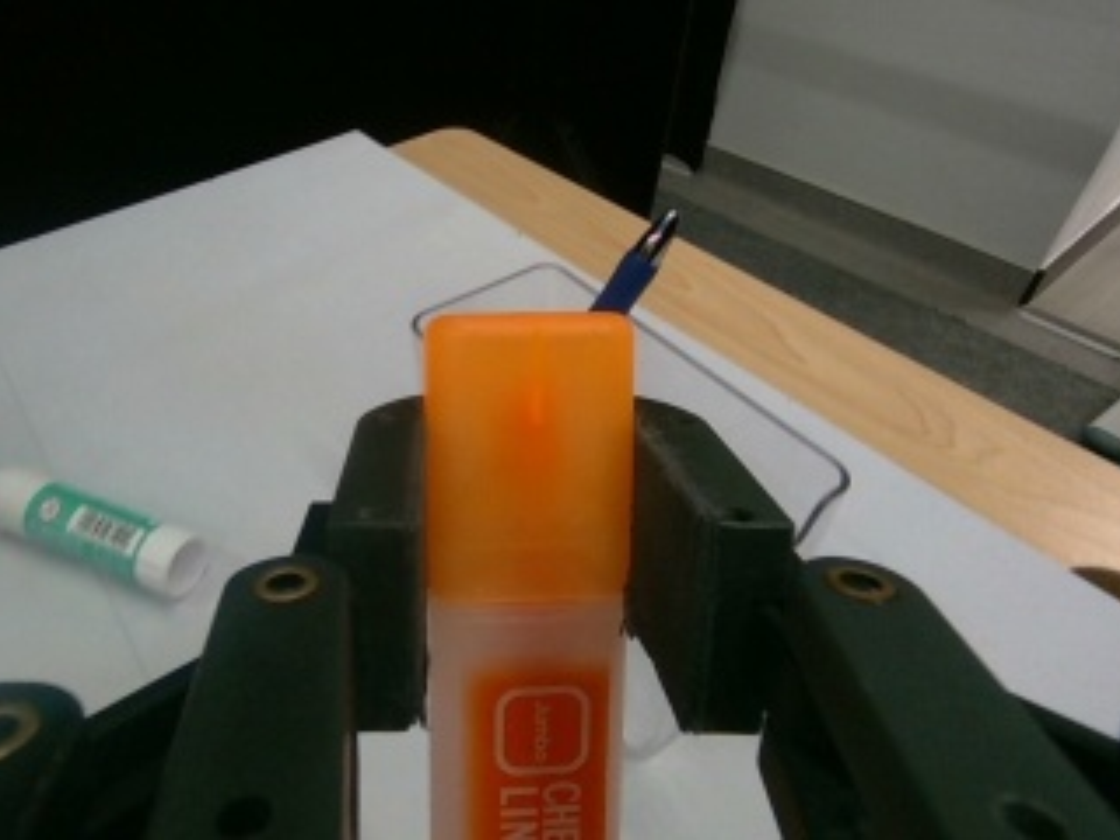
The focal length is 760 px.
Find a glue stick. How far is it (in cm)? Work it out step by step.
Pixel: (57, 516)
Endpoints: (83, 557), (105, 501)
Apparent size = sqrt((105 - 83)^2 + (557 - 501)^2) = 60 px
True size ≈ 2.2 cm
Depth = focal length * true size / apparent size = 760 * 2.2 / 60 = 27.9 cm
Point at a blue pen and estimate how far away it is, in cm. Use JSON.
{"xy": [635, 271], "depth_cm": 23.1}
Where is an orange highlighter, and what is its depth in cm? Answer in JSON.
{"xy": [526, 404], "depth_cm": 9.0}
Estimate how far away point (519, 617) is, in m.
0.091
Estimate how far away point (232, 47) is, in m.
0.977
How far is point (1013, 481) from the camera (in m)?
0.348
